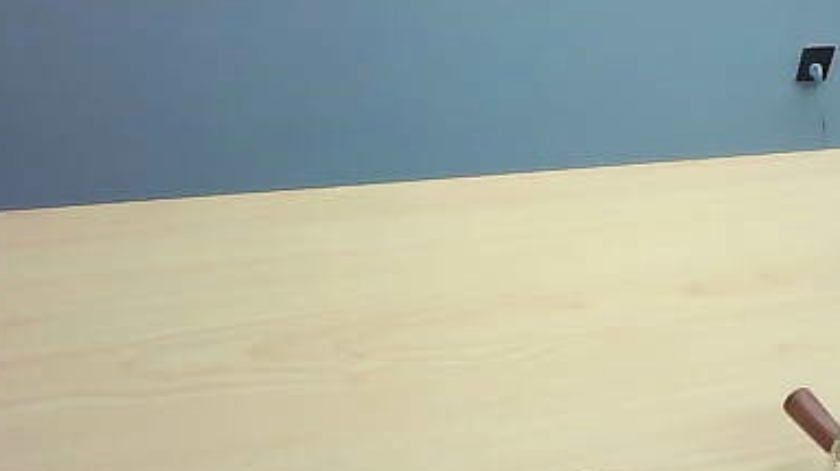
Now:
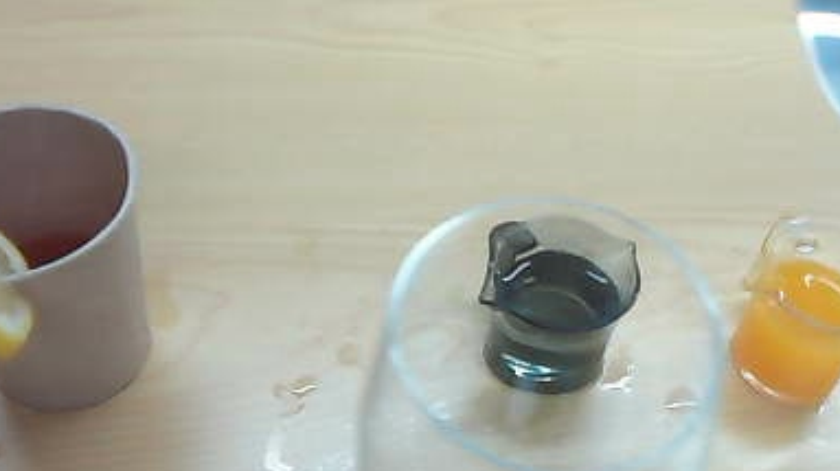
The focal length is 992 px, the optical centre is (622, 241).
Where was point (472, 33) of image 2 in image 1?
[283, 362]
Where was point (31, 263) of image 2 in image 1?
out of view
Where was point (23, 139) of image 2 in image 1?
out of view
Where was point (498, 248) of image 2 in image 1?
out of view
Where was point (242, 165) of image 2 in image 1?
out of view
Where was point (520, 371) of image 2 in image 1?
out of view
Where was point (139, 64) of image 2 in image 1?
out of view
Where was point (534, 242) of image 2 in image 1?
out of view
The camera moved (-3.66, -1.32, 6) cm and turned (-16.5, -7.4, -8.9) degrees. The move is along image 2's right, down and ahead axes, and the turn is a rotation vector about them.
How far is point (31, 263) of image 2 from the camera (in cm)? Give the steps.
In image 1: out of view, so can't triangulate
Depth by eye ≈ 37.1 cm
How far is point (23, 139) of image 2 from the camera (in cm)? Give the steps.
In image 1: out of view, so can't triangulate
Depth by eye ≈ 34.3 cm
